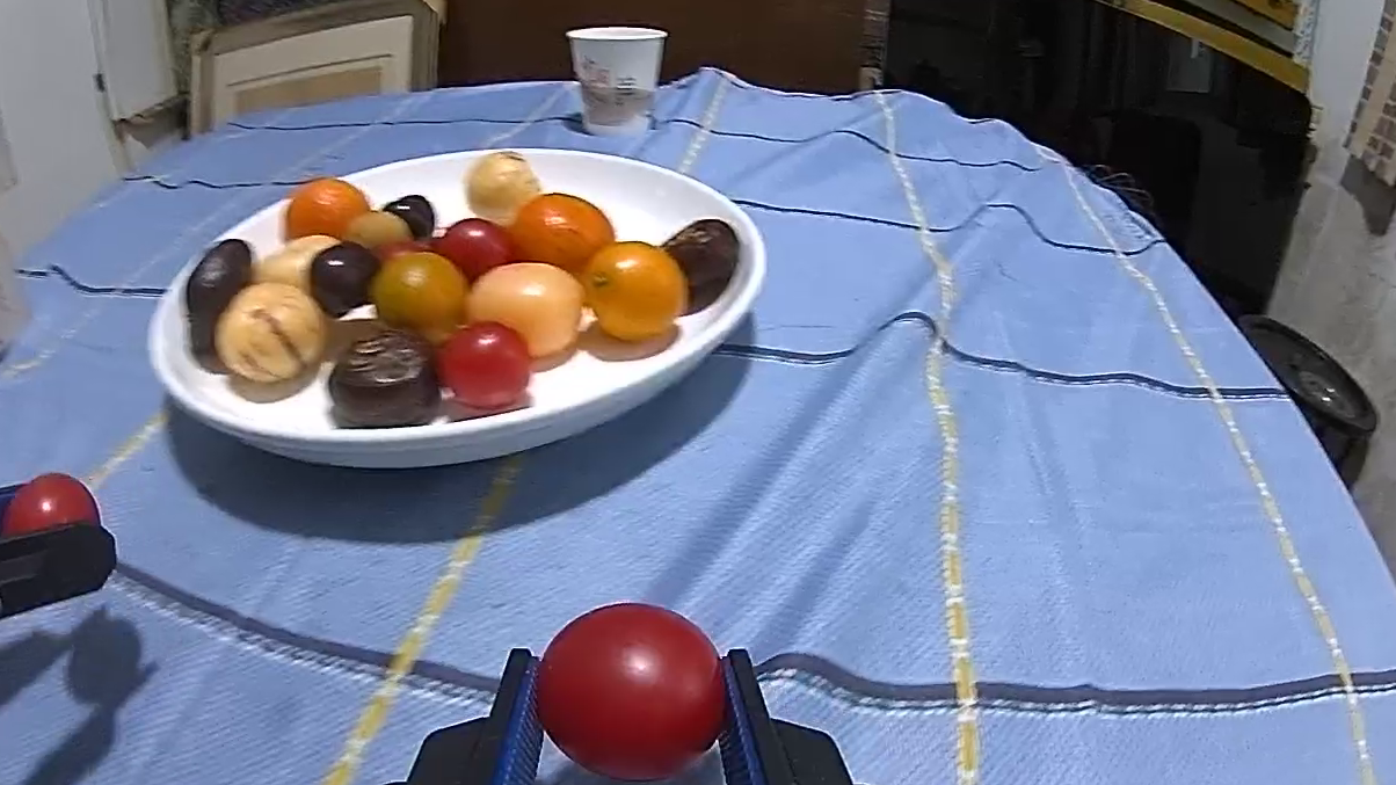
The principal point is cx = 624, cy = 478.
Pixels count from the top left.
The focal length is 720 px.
Q: What is the camera-relative position of the paper cup, in m, with the axes x right, y down, z forward?
A: (-0.010, -0.319, 0.460)
